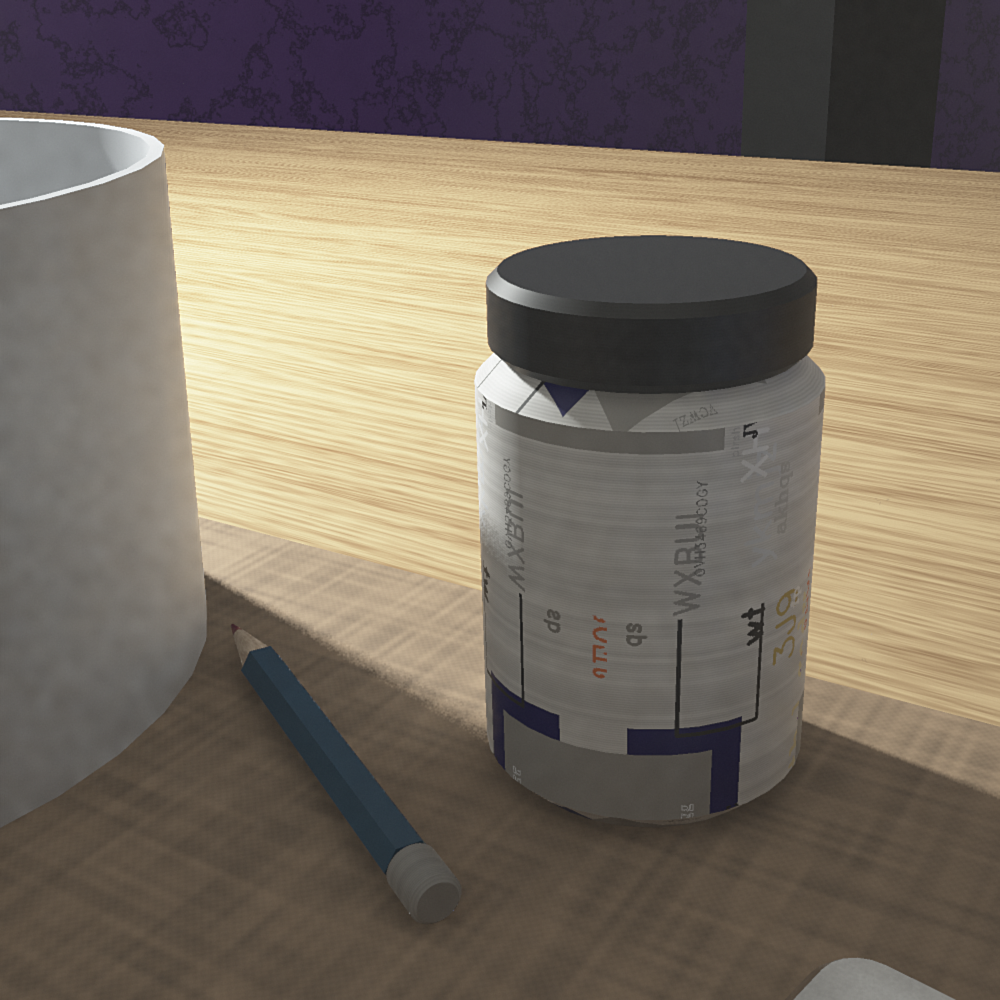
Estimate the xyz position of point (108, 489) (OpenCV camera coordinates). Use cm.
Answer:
(-7.7, -0.2, 26.3)

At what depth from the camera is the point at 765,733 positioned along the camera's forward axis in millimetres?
245

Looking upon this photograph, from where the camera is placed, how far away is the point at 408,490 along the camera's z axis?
16.28 inches

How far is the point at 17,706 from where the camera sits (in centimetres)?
25.3

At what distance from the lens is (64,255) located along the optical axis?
24.1cm

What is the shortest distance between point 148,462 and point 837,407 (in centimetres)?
27.8

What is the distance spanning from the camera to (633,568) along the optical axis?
0.225 m

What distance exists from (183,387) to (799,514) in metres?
0.147

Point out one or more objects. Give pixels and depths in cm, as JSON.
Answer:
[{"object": "pencil", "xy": [351, 786], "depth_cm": 25.0}]

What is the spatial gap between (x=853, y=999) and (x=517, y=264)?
133mm

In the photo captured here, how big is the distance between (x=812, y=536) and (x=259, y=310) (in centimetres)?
43.1

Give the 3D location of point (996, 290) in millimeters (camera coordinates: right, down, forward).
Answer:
(233, -98, 627)

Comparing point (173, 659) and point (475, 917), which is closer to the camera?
point (475, 917)

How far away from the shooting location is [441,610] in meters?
0.336

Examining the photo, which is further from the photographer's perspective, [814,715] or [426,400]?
[426,400]

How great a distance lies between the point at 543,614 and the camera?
23.6 cm

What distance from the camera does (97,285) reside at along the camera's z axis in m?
0.252

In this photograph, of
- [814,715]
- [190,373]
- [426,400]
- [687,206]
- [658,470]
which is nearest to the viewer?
[658,470]
